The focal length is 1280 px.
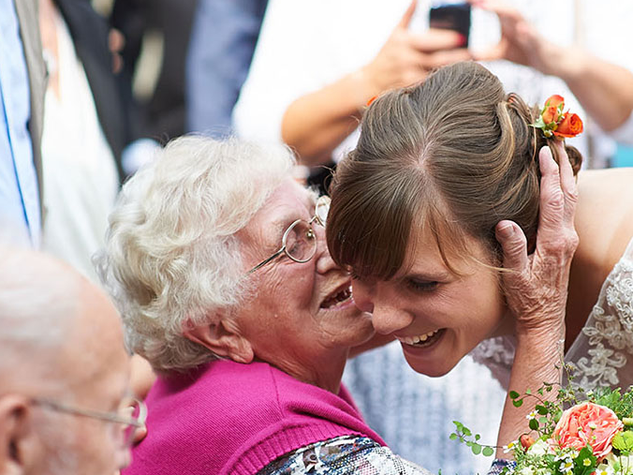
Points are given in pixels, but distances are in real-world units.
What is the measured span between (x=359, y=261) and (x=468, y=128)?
0.28 metres

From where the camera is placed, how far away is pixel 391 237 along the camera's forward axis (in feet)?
6.75

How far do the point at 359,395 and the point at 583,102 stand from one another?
102 cm

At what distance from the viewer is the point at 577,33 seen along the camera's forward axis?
354 cm

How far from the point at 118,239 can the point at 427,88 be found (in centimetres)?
62

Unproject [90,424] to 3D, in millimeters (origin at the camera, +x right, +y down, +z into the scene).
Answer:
(-263, 219, 1514)

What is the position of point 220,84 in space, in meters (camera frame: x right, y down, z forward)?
(-0.32, -0.51, 4.34)

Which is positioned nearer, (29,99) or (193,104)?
(29,99)

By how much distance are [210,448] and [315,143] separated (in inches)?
60.3

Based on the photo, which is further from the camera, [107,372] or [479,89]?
[479,89]

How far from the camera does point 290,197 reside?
7.83 feet

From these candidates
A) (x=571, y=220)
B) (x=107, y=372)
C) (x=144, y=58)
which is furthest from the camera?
(x=144, y=58)

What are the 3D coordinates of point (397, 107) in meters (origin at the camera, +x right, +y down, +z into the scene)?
(0.14, -0.22, 2.14)

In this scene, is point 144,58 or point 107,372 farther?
point 144,58

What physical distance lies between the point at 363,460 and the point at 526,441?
27 centimetres

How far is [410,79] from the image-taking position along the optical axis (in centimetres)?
319

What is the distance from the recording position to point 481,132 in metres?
2.09

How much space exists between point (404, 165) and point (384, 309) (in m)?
0.25

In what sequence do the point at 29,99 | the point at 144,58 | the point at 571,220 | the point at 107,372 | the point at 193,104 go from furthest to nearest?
the point at 144,58, the point at 193,104, the point at 29,99, the point at 571,220, the point at 107,372

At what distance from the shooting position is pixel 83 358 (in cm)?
151

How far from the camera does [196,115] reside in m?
4.42

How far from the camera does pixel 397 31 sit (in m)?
3.26

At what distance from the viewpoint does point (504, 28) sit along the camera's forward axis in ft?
10.7
